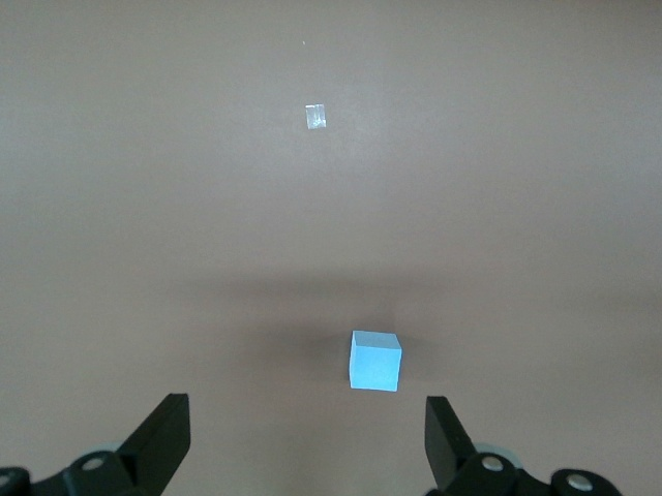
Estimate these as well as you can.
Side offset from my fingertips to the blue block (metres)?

0.064 to the right

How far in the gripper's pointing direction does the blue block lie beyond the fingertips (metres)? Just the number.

0.347

